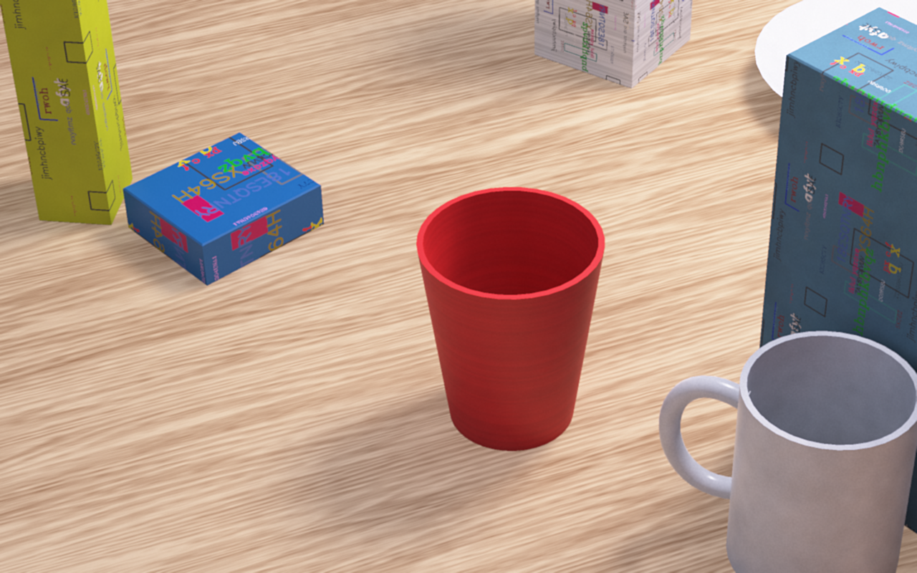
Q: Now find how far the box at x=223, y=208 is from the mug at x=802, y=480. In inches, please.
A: 15.2 in
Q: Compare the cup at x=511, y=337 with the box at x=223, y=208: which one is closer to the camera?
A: The cup
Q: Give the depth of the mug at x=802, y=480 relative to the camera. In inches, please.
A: 33.1 in
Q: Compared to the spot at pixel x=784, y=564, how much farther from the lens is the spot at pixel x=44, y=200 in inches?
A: 9.7 in
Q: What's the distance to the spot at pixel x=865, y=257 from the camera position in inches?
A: 34.2 in
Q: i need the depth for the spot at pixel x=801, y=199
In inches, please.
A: 34.9 in
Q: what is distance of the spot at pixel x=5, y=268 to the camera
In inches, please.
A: 43.1 in
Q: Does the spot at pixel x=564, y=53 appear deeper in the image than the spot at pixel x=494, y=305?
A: Yes
